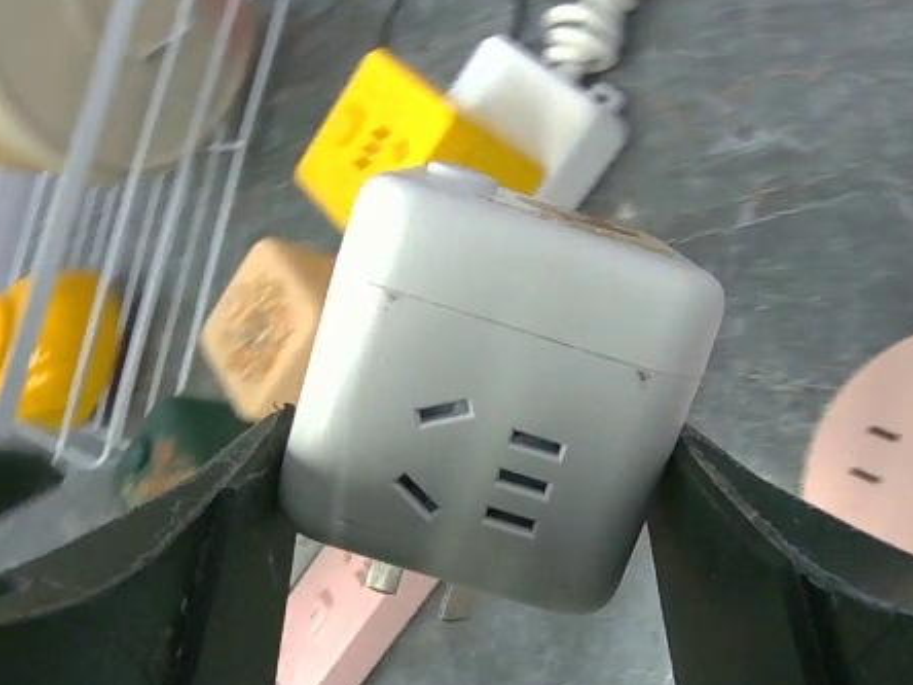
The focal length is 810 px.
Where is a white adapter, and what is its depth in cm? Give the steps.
Pixel: (513, 348)
Opposite edges: (319, 330), (672, 448)
Size in the image = √((672 - 319)² + (448 - 330)²) = 372 px
Actual size ≈ 5.5 cm
Distance from the camera = focal length × actual size / size in the image = 810 × 5.5 / 372 = 12.0 cm
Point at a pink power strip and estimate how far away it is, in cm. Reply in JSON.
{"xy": [342, 626], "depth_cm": 32.8}
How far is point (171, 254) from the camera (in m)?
0.537
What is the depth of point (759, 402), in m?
0.274
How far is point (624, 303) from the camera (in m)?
0.112
